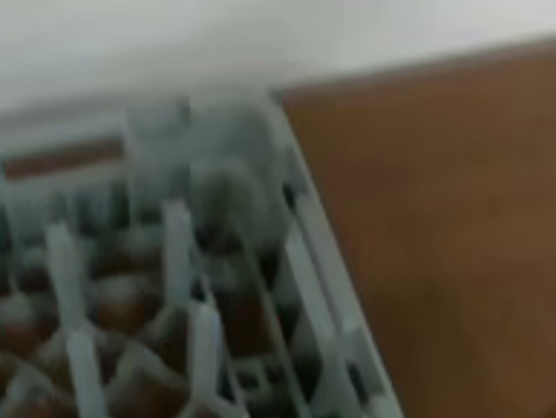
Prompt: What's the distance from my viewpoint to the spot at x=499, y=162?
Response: Looks like 56.7 centimeters.

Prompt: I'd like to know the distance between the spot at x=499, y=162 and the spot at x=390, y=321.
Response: About 12.7 centimeters apart.

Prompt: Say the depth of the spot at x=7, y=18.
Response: Looks like 48.1 centimeters.

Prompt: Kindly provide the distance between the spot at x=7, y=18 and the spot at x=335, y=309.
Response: Estimated: 23.6 centimeters.

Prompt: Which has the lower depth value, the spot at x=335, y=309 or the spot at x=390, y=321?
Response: The spot at x=335, y=309.

